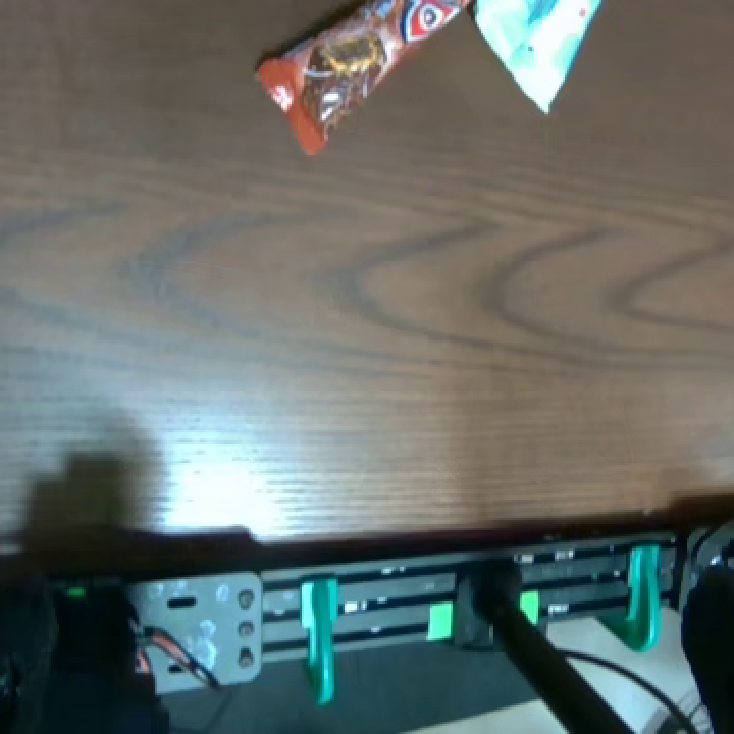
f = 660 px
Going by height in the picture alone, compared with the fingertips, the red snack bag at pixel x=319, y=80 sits higher.
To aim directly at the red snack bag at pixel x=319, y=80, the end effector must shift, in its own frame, up.
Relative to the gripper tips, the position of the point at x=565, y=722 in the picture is lower.
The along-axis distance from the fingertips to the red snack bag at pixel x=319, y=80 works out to 310 mm.
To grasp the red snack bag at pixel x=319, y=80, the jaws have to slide left.
